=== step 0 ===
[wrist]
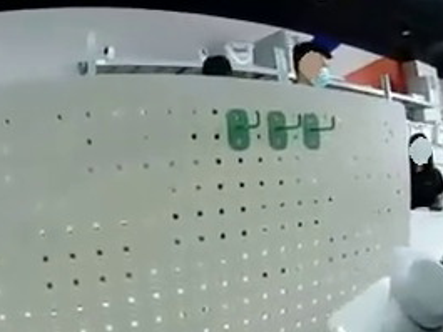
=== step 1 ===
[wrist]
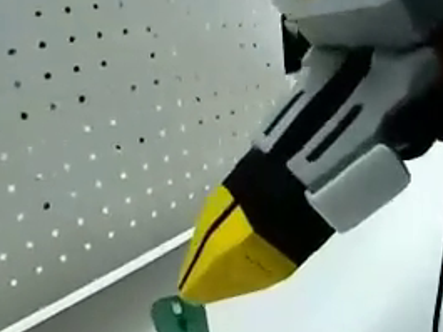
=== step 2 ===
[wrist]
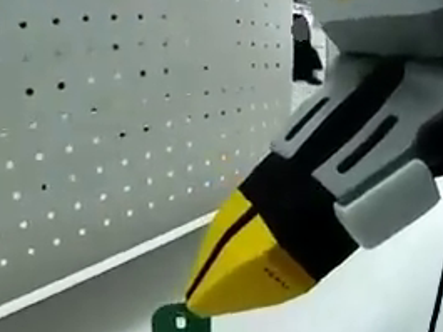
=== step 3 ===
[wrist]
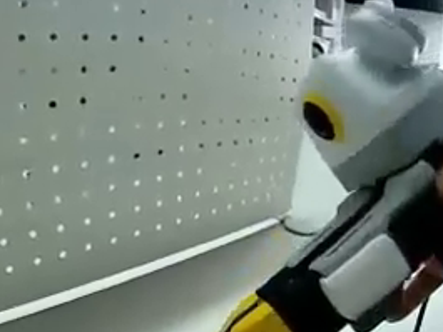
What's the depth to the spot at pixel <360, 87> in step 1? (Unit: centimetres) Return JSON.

{"answer_cm": 11.8}

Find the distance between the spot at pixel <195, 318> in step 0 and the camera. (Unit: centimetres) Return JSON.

{"answer_cm": 34.8}

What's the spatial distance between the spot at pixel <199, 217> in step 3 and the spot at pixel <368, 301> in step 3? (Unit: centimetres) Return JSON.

{"answer_cm": 28.4}

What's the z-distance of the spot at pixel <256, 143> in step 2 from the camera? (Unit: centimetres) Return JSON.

{"answer_cm": 45.0}

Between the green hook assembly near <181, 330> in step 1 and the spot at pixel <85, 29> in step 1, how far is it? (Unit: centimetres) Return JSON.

{"answer_cm": 24.1}

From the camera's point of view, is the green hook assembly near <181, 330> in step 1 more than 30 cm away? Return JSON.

{"answer": false}

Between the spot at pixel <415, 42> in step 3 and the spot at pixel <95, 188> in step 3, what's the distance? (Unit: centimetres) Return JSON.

{"answer_cm": 25.8}

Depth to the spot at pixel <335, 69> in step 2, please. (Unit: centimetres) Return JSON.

{"answer_cm": 15.3}

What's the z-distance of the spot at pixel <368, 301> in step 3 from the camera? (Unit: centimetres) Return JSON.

{"answer_cm": 11.8}

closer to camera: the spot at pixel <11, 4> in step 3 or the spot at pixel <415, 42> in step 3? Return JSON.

{"answer": "spot at pixel <415, 42> in step 3"}

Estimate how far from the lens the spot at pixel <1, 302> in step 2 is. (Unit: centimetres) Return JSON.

{"answer_cm": 24.0}

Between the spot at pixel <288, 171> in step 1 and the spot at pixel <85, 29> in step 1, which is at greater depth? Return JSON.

{"answer": "spot at pixel <85, 29> in step 1"}

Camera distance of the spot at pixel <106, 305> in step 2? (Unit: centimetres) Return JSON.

{"answer_cm": 27.1}

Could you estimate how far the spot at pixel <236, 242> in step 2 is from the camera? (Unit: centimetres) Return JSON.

{"answer_cm": 12.0}

